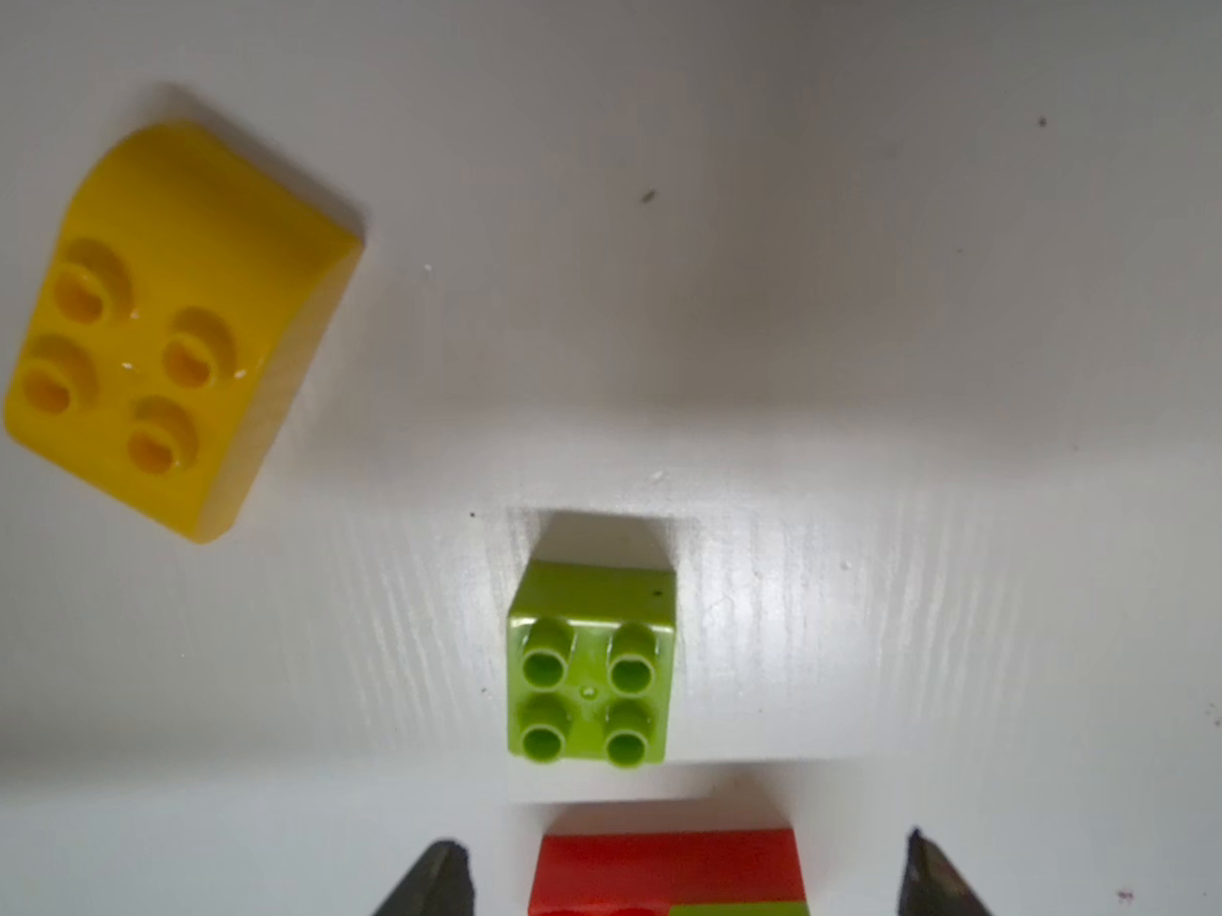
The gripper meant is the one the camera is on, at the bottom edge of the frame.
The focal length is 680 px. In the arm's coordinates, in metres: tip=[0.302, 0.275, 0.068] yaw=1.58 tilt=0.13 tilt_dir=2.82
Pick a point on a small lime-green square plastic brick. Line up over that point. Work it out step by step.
Small lime-green square plastic brick: pixel (592, 618)
Spot straight below the gripper: (681, 699)
Gap right in the image ≈ -0.017 m
Gap up in the image ≈ 0.018 m
Image right, in the arm's axes = (cos(yaw), sin(yaw)) = (cos(1.58), sin(1.58)) = (-0.009, 1.000)
Image up, in the arm's axes = (-sin(yaw), cos(yaw)) = (-1.000, -0.009)
Move = gap right · image right + gap up · image up = -0.017 · (-0.009, 1.000) + 0.018 · (-1.000, -0.009) = (-0.018, -0.017) m
Goal = tip + move = (0.302, 0.275) + (-0.018, -0.017) = (0.284, 0.258) m
Distance to move = √((-0.018)² + (-0.017)²) = 0.025 m
Already lined up (within 0.02 m)? 0.025 ≥ 0.02, so no
